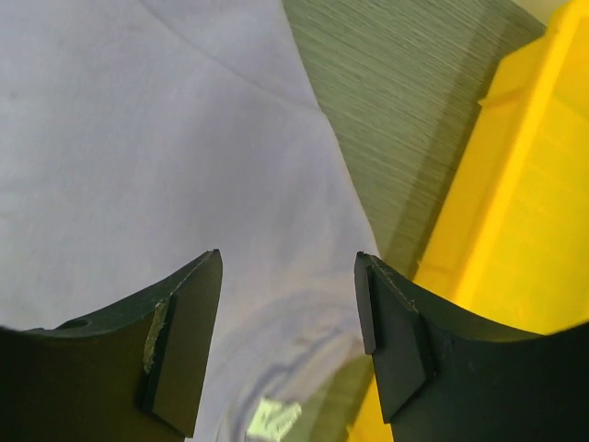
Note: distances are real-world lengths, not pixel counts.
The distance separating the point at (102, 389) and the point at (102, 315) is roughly 26 mm.
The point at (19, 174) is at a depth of 192 mm.
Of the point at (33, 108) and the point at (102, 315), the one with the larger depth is the point at (33, 108).
